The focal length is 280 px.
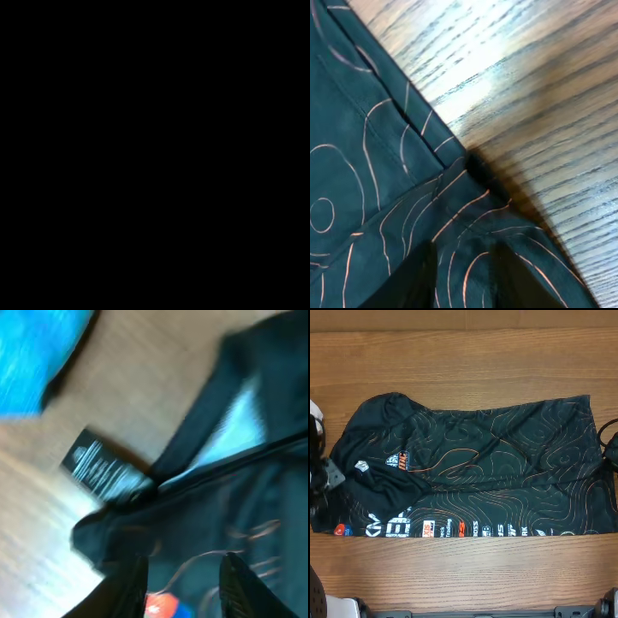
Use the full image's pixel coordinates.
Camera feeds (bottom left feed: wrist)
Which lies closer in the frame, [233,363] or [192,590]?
[233,363]

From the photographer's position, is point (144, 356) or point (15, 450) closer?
point (144, 356)

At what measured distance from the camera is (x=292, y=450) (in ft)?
0.435

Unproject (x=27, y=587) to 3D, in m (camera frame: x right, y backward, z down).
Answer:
(-0.087, -0.201, 0.085)

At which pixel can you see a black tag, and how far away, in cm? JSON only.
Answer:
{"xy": [99, 468], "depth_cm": 15.8}

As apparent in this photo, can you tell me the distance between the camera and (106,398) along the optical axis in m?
0.148

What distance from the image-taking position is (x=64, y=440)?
0.161m

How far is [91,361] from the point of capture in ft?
0.474

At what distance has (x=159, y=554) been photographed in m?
0.158

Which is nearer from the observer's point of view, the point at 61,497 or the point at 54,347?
the point at 54,347

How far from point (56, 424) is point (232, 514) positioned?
4.24 inches

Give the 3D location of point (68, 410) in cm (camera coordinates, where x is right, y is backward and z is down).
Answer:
(-4.6, -15.5, -2.9)

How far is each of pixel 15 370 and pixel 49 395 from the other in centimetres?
2.9

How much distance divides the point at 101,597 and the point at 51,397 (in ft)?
0.397

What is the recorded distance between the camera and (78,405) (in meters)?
0.153

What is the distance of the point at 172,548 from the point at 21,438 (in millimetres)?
106

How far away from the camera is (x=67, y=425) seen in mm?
158

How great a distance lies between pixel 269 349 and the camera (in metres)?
0.122
